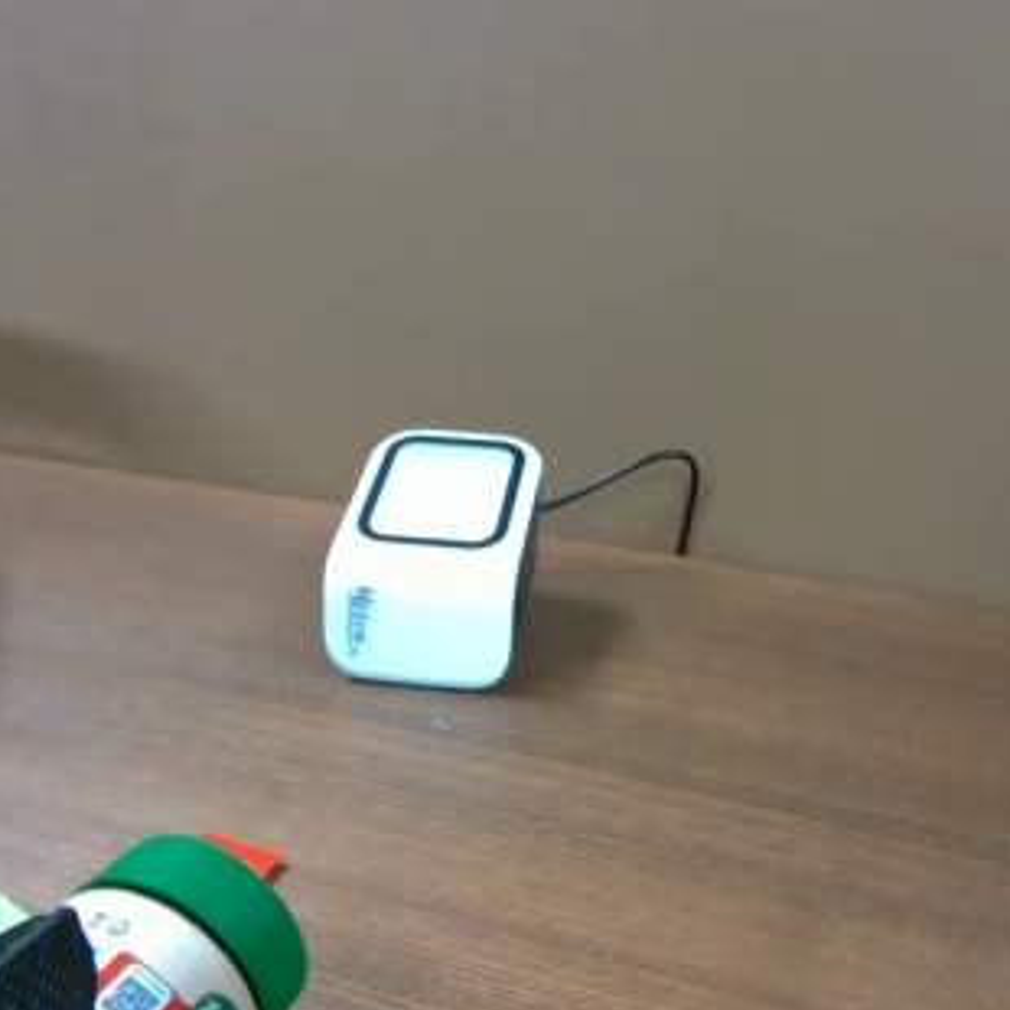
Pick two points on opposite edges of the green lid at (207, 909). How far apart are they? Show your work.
Actual size ≈ 5.6 cm
Opposite edges: (132, 848), (302, 985)
Size in pixels = √((302 - 132)² + (985 - 848)²) = 218 px
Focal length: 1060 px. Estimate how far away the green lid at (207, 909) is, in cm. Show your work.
Depth = focal length × actual size / size in pixels = 1060 × 5.6 / 218 = 27.2 cm
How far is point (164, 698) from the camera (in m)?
0.48
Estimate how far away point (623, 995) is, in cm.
33.4
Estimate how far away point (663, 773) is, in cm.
44.4
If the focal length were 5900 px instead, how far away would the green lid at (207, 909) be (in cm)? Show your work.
Depth = focal length × actual size / size in pixels = 5900 × 5.6 / 218 = 151.6 cm
